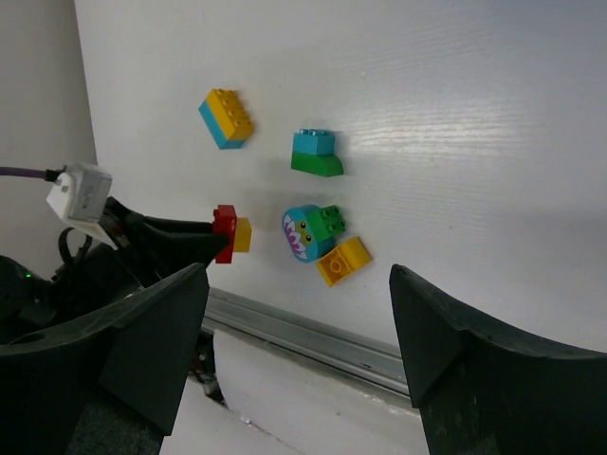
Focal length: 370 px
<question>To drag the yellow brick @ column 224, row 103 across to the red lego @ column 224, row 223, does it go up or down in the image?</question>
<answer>down</answer>
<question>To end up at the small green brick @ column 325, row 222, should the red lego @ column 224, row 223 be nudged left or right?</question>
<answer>right</answer>
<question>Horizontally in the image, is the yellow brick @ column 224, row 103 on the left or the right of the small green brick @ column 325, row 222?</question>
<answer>left</answer>
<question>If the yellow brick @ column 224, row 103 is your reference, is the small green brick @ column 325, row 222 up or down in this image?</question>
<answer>down</answer>
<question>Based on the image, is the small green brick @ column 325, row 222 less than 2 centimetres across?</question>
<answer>No.</answer>
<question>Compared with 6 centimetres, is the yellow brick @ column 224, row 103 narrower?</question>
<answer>Yes.</answer>
